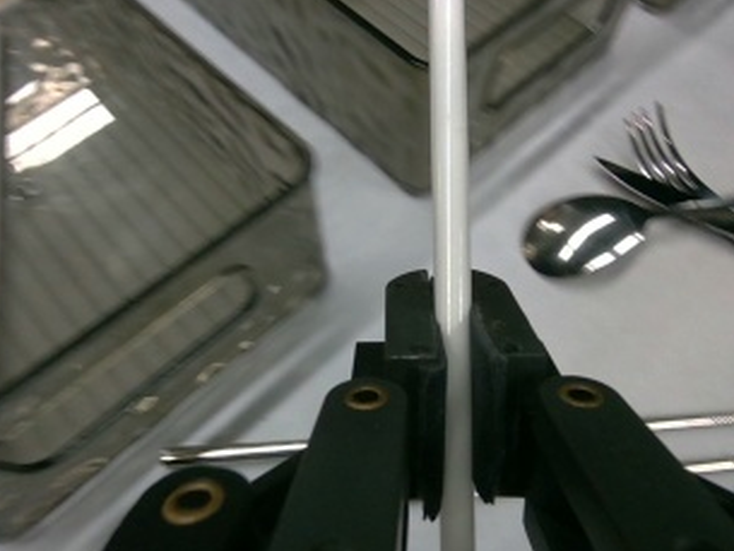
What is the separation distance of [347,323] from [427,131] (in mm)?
81

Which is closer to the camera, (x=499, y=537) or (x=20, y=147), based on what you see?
(x=499, y=537)

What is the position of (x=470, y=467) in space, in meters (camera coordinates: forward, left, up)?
(0.086, -0.017, -0.032)

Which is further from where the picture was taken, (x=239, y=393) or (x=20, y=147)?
(x=20, y=147)

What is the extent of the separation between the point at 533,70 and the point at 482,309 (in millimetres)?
169

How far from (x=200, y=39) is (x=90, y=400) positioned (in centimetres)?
21.2

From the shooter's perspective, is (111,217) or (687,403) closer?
(687,403)

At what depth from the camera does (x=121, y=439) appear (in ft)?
0.602

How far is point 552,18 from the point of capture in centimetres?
19.3

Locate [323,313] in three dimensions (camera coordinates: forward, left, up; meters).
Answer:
(0.216, 0.017, -0.016)

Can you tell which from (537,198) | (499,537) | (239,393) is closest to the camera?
(499,537)

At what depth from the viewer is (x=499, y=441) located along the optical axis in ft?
0.249

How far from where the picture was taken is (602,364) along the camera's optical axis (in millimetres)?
200

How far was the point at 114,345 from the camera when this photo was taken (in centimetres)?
14.2

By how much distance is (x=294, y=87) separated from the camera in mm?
260

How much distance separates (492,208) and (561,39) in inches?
3.07

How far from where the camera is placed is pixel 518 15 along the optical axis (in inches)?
6.97

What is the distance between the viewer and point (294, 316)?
0.215 metres

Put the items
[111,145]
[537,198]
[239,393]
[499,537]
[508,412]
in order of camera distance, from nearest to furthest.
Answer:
1. [508,412]
2. [499,537]
3. [239,393]
4. [537,198]
5. [111,145]

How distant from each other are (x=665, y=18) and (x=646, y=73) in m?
0.047

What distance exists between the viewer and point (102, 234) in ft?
0.767

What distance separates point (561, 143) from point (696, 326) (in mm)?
103

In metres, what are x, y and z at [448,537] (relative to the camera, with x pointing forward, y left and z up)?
(0.086, -0.014, -0.044)
